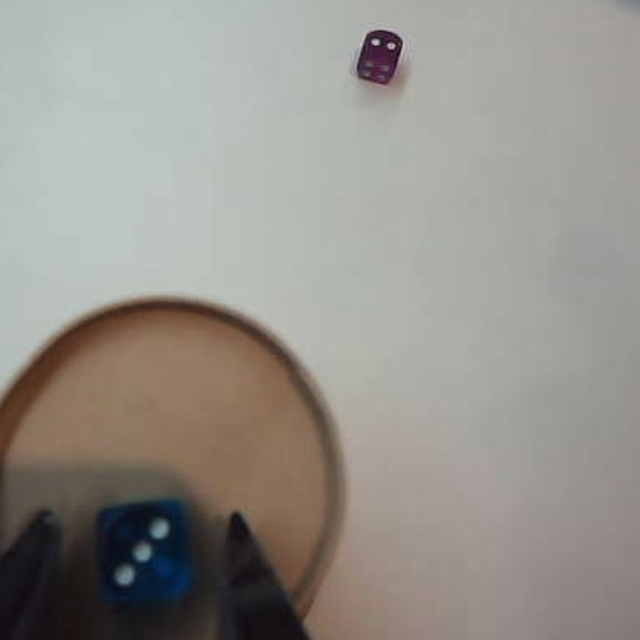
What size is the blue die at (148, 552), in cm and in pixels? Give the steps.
Real size ≈ 1.2 cm
Endpoints: (98, 556), (189, 550)
Apparent size = √((189 - 98)² + (556 - 550)²) = 91 px
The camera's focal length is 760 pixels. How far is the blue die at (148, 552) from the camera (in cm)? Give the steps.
Depth = focal length × real size / apparent size = 760 × 1.2 / 91 = 10.0 cm
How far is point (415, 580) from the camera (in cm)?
18.7
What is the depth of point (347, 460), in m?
0.20
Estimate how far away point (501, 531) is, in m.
0.19
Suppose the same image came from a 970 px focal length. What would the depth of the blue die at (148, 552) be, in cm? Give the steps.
Depth = focal length × real size / apparent size = 970 × 1.2 / 91 = 12.8 cm
